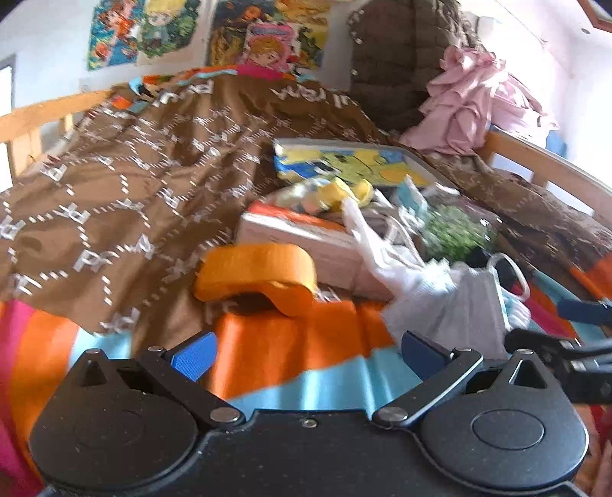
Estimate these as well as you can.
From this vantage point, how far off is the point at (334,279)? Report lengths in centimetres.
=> 29.5 cm.
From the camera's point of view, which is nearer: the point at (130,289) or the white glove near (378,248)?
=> The point at (130,289).
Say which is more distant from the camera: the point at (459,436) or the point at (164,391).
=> The point at (164,391).
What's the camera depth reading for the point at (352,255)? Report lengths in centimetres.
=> 28.4 cm.
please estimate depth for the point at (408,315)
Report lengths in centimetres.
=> 22.0 cm.
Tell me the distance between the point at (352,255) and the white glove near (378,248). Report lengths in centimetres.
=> 2.8 cm.
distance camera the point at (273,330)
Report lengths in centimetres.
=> 21.2 cm.
